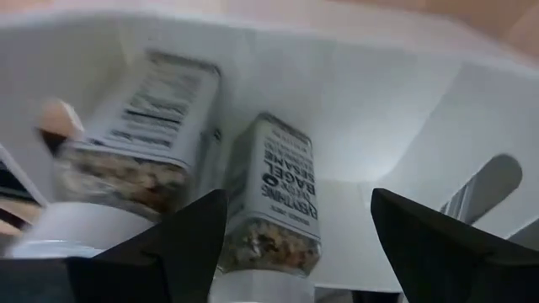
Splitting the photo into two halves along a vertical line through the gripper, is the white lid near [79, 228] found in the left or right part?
left
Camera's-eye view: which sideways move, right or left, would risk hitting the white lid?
left
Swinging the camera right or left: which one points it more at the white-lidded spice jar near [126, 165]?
left
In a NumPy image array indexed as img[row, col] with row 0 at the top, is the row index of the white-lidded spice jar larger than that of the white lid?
no
